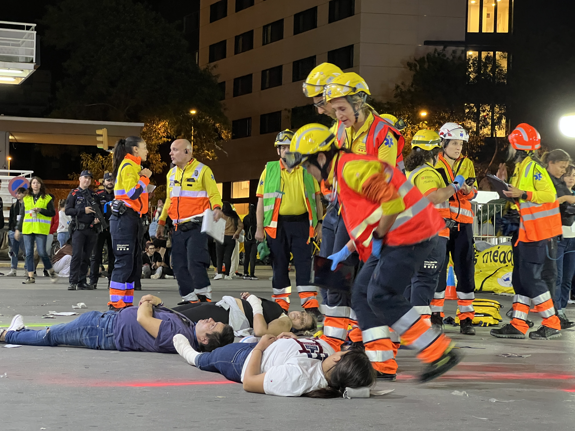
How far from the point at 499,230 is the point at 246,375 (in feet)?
23.0

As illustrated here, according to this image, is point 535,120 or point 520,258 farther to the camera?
point 535,120

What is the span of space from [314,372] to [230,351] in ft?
2.56

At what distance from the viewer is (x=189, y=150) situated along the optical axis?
9.23m

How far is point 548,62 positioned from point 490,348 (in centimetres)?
3055

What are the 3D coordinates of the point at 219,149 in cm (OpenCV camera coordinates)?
(-466, -452, 5338)

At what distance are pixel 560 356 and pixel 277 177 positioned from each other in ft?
12.2

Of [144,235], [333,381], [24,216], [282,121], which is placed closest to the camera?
[333,381]

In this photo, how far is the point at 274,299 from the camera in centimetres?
915

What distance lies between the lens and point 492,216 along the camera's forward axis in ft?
51.6

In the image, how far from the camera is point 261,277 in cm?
1842

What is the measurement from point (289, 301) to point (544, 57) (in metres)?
28.9

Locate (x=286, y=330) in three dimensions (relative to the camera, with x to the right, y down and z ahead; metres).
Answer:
(-0.01, 0.98, 6.59)

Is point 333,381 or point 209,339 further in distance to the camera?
point 209,339

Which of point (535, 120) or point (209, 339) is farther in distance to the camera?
point (535, 120)

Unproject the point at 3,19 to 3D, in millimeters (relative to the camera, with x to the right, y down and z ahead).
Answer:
(-16882, -11646, 46125)

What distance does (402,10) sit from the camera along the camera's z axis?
43469 millimetres

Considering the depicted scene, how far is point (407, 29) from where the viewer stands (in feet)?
142

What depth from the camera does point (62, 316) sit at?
8727 millimetres

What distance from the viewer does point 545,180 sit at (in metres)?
7.64

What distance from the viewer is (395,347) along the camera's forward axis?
216 inches

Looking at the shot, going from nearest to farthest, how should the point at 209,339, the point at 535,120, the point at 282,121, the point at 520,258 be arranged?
1. the point at 209,339
2. the point at 520,258
3. the point at 535,120
4. the point at 282,121

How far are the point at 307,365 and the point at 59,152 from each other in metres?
36.4
